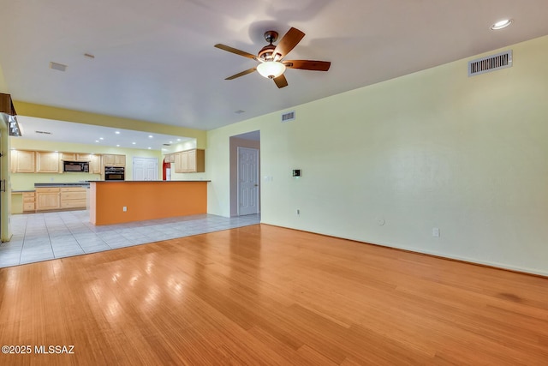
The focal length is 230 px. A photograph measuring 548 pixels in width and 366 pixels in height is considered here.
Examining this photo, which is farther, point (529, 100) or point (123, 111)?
point (123, 111)

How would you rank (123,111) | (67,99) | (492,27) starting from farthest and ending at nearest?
1. (123,111)
2. (67,99)
3. (492,27)

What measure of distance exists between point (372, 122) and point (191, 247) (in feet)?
12.3

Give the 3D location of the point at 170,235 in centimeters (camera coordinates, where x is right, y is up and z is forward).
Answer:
(-210, -106, 470)

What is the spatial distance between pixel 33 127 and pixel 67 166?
356cm

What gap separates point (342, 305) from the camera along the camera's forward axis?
2.09 m

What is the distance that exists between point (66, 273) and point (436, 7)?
4892 mm

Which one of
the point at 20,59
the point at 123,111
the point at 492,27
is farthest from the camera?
the point at 123,111

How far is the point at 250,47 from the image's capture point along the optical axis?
9.16 feet

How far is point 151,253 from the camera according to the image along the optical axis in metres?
3.57

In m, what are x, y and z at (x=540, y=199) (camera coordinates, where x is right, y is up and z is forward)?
(3.10, -0.19, 2.68)

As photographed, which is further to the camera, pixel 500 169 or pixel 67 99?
pixel 67 99

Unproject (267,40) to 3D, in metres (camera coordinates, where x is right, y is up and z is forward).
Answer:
(-0.07, 1.60, 2.60)

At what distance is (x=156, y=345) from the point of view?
5.25ft

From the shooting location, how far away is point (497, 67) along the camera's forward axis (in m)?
2.89

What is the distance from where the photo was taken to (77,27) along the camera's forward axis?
2389mm

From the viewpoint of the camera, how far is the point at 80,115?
5.16 meters

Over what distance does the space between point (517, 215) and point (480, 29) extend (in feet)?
7.20

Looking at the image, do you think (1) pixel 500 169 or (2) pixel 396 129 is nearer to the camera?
(1) pixel 500 169

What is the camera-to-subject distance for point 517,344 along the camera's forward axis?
1606mm

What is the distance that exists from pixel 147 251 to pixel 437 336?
375 cm

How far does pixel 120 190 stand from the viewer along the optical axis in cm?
610

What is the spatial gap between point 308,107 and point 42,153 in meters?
9.88
